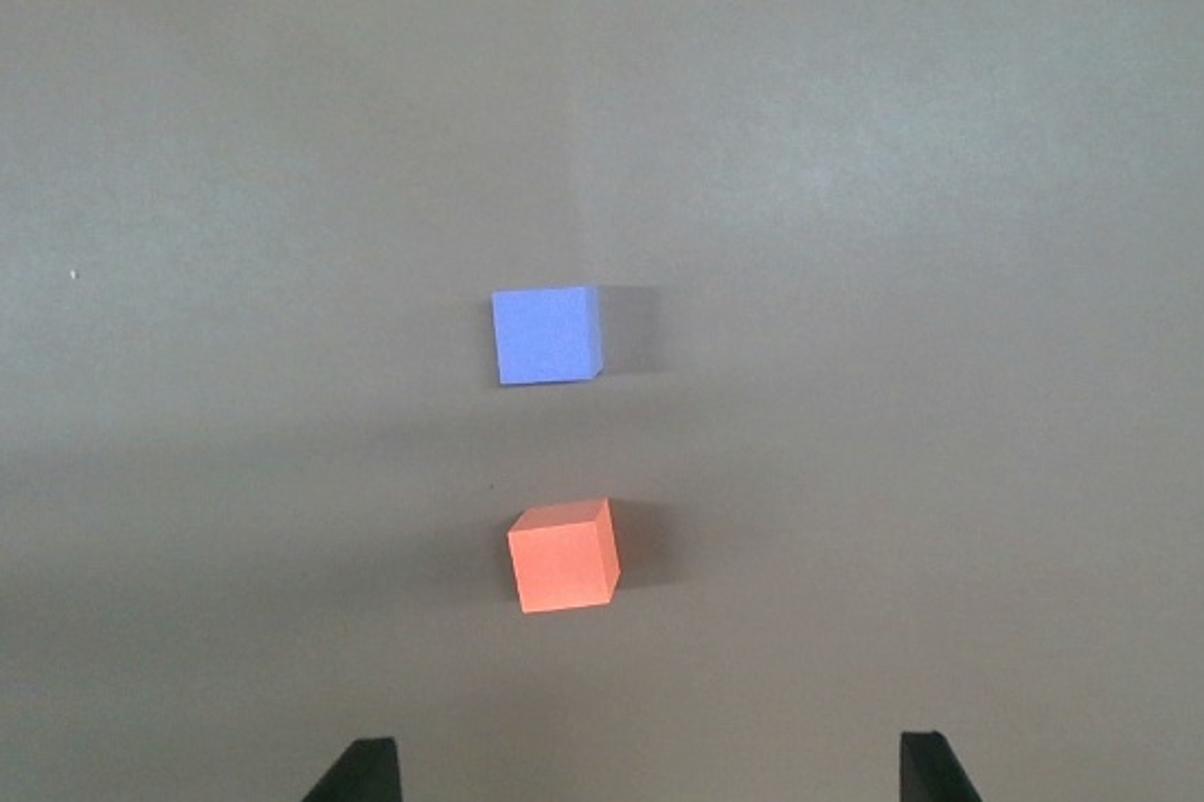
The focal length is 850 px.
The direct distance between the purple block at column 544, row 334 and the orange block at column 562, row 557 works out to 152 mm.
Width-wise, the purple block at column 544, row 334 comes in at 70 mm.
